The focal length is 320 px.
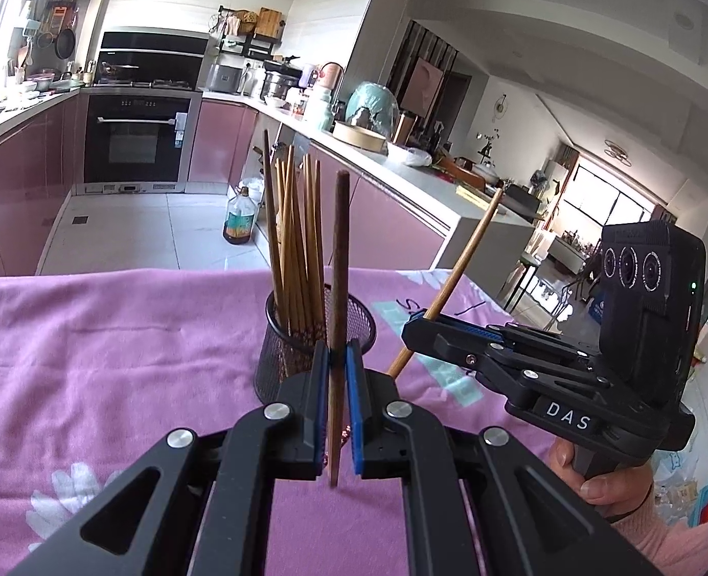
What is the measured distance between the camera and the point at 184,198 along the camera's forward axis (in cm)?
193.6

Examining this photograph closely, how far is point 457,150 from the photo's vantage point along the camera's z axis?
13.438ft

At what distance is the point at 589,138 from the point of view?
12.748 ft

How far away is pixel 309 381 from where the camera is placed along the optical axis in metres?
0.098

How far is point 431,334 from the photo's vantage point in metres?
0.152

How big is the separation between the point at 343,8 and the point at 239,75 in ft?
2.860

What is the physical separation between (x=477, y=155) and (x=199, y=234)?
4.218m

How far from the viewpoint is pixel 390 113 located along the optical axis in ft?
4.849

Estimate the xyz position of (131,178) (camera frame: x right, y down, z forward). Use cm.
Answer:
(-153.3, -73.5, 167.1)

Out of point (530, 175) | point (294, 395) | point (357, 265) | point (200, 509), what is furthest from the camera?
point (530, 175)

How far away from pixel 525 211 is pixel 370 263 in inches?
73.10

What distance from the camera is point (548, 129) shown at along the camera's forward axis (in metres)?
4.677

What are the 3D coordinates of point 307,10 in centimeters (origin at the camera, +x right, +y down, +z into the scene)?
(-31.2, -205.2, 164.3)

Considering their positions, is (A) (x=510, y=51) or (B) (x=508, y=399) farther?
(A) (x=510, y=51)

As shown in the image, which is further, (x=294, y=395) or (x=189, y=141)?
(x=189, y=141)

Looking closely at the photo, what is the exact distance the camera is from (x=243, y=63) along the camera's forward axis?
1990 mm

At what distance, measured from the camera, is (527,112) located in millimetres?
4183

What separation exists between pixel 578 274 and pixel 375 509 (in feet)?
15.604

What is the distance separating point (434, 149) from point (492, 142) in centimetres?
253.3

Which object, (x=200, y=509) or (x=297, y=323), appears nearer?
(x=200, y=509)

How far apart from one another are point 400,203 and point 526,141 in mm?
5347

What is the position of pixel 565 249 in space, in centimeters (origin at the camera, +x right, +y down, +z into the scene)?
(308.4, -50.4, 380.2)

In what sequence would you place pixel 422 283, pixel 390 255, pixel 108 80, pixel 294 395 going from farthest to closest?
pixel 108 80 → pixel 390 255 → pixel 422 283 → pixel 294 395
